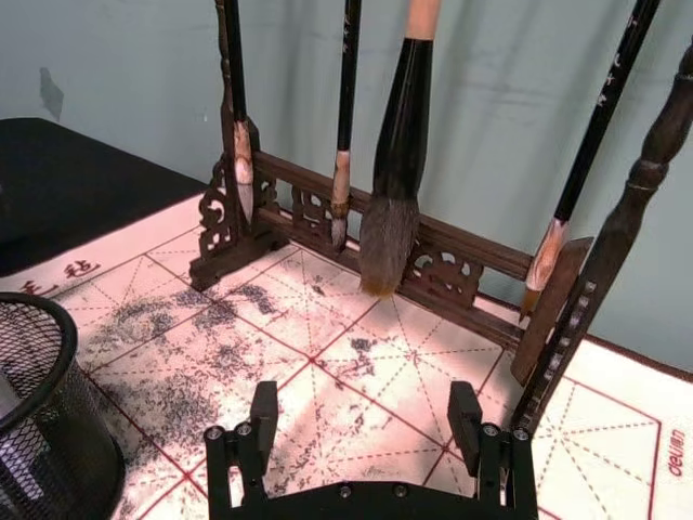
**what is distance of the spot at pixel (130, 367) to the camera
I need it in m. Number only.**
0.27

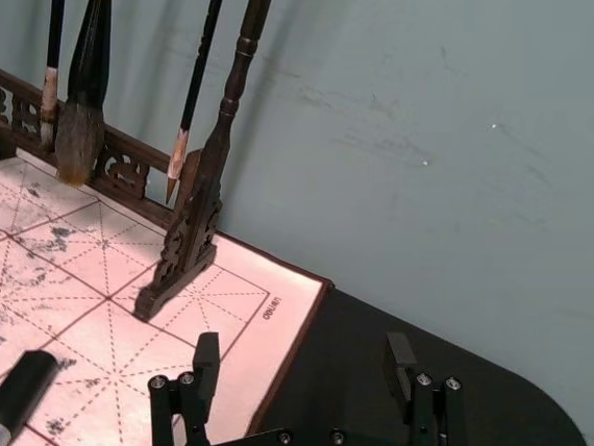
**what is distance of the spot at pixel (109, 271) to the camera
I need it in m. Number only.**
0.33

